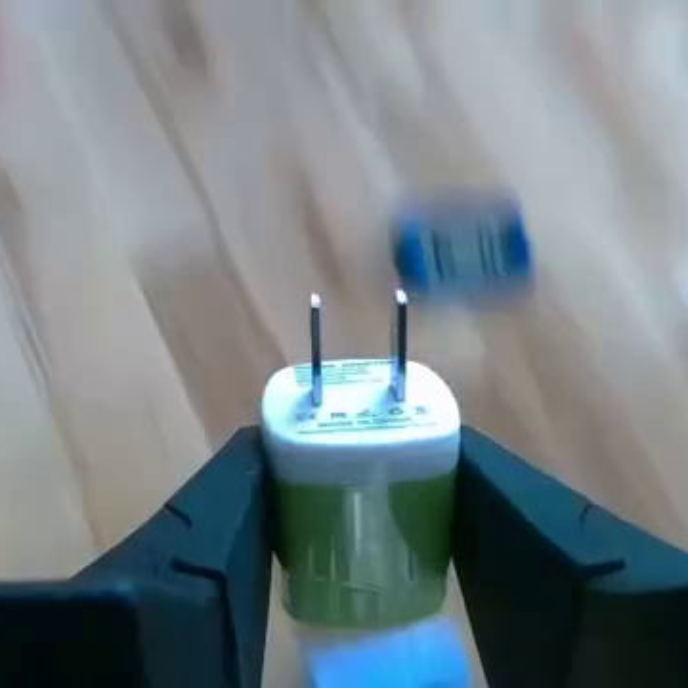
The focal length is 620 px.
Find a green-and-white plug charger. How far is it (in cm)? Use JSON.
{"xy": [362, 421], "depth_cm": 8.9}
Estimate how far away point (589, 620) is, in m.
0.06
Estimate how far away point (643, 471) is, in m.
0.29
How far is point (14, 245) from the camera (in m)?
0.25
